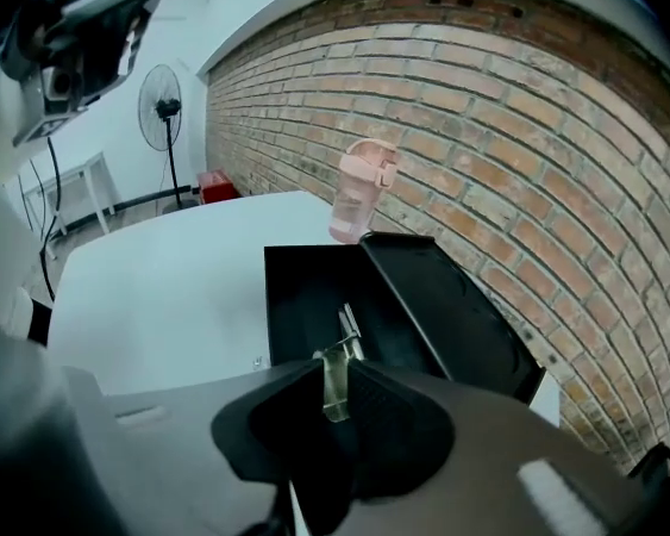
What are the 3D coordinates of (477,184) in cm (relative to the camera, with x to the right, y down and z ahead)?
(30.4, -18.0, 30.5)

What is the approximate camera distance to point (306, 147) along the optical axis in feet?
1.985

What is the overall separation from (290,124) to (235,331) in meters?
0.791

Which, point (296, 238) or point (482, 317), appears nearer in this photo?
point (482, 317)

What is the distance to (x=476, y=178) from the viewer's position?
302 mm

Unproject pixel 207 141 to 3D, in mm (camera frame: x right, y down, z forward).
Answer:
(-1419, -1420, 1524)

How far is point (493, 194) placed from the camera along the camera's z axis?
0.290m

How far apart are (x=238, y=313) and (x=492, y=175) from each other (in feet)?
1.670

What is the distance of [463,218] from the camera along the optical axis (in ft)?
1.156

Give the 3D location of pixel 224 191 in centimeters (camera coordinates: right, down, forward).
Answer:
(-73.7, -51.4, 104.4)

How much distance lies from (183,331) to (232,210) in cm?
28.8

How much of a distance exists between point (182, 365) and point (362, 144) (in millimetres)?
375

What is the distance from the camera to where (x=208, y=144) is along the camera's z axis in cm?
151.5

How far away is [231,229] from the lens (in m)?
0.310

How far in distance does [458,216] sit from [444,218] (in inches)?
1.35

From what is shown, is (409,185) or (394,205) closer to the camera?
(409,185)

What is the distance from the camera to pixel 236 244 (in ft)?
0.928

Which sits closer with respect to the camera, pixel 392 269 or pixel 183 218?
pixel 392 269

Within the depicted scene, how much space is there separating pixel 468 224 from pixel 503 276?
147mm

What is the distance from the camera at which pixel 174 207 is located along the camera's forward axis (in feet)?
5.123

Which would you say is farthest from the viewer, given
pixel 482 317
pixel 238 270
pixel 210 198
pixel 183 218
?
pixel 210 198

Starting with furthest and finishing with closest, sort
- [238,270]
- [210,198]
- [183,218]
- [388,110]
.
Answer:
[210,198] → [388,110] → [183,218] → [238,270]

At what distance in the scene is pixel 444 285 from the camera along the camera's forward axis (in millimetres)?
199
